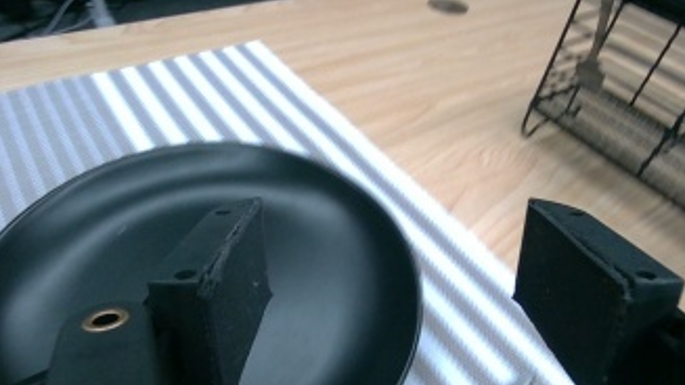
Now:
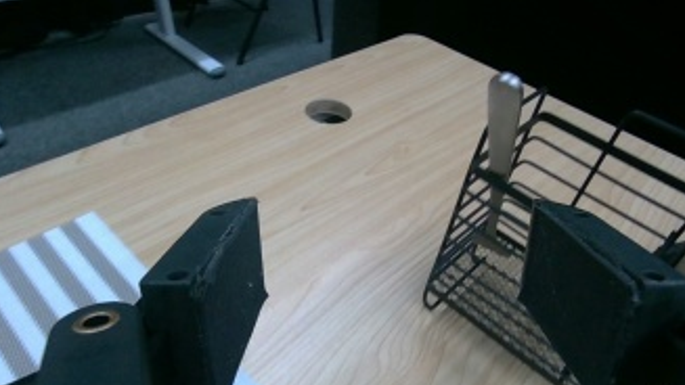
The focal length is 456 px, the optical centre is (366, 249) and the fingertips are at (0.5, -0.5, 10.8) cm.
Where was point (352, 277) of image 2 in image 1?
[463, 108]
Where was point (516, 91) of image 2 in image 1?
out of view
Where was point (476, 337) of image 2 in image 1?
[566, 159]
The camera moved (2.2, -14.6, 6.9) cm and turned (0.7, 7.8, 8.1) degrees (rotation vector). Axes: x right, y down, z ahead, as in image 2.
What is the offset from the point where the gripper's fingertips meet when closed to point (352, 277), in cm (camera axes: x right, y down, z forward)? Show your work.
In image 1: (463, 108)
Lens distortion: small
Corrected for the turn = (463, 108) rotated by (-0.7, -7.8, -8.1) degrees = (380, 109)
Disparity in y = 109 − 277 = -168 px
Pixels from centre = 109 − 249 = -140 px
Depth = (focal length × move down − pixels from centre × move ahead) / disparity = (456 × (-14.6) − (-140) × 6.9) / (-168) = (-6657.6 − (-966)) / (-168) = -5691.6 / (-168) = 33.9 cm
Right of the camera = (x − centre x) × depth / focal length = (352 − 366) × 33.9 / 456 = -1.0 cm
Down from the camera = (y − centre y) × depth / focal length = (277 − 249) × 33.9 / 456 = 2.1 cm
From the fingertips = (right, down, depth) − fingertips = (-1.0, 2.1, 33.9) − (0.5, -0.5, 10.8) = (-1.5, 2.6, 23.1) cm
Between the fingers? no
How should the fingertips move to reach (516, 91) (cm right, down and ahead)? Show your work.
In image 1: out of view, so can't triangulate
Depth by eye ≈ 16.2 cm
Right of the camera = (x − centre x) × depth / focal length = (516 − 366) × 16.2 / 456 = 5.3 cm
Down from the camera = (y − centre y) × depth / focal length = (91 − 249) × 16.2 / 456 = -5.6 cm
From the fingertips = (right, down, depth) − fingertips = (5.3, -5.6, 16.2) − (0.5, -0.5, 10.8) = (4.8, -5.1, 5.4) cm
Between the fingers? no
